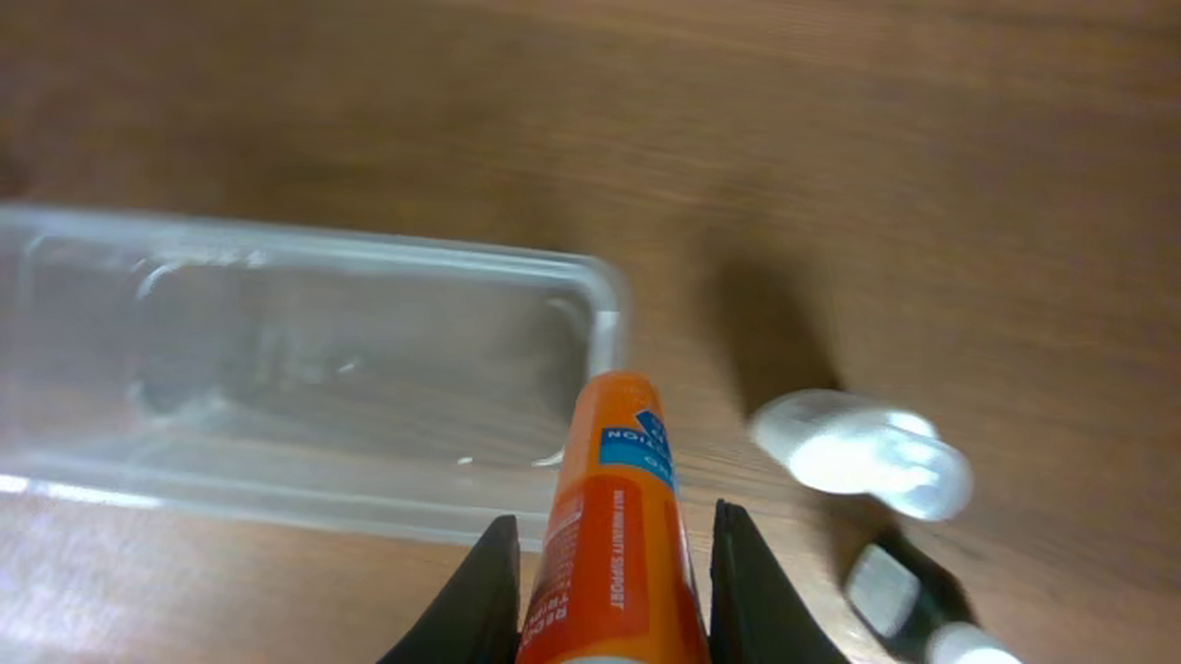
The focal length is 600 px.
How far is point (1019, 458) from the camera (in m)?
0.35
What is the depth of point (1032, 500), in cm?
35.2
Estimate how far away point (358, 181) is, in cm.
37.1
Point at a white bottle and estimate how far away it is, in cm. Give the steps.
Position in the image: (855, 445)
Endpoints: (851, 493), (877, 403)
Size in pixels = sqrt((877 - 851)^2 + (493 - 403)^2) = 94 px
True size ≈ 4.1 cm
Distance = focal length * true size / size in pixels = 600 * 4.1 / 94 = 26.2 cm
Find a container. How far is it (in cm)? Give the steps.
Position in the image: (322, 379)
Endpoints: (289, 521), (316, 230)
Size in pixels = sqrt((316 - 289)^2 + (521 - 230)^2) = 292 px
True size ≈ 18.2 cm
Distance = focal length * true size / size in pixels = 600 * 18.2 / 292 = 37.4 cm
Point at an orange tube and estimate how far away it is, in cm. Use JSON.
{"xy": [613, 605], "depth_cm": 7.8}
